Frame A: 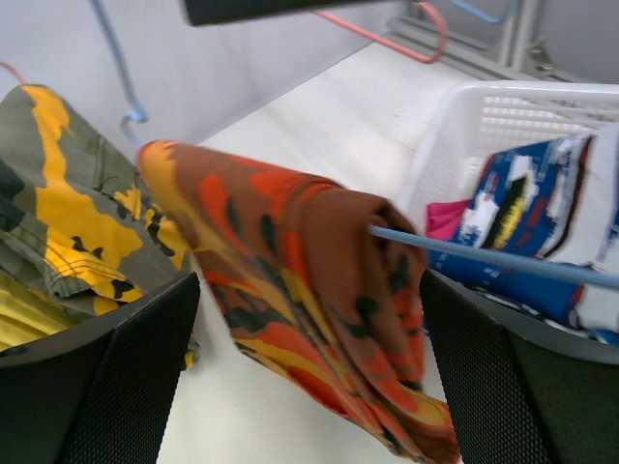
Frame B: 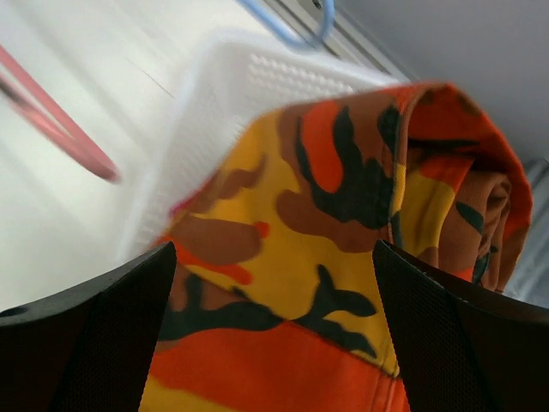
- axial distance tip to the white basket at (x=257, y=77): 10.1in.
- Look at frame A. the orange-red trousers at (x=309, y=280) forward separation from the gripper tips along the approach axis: 0.4in.
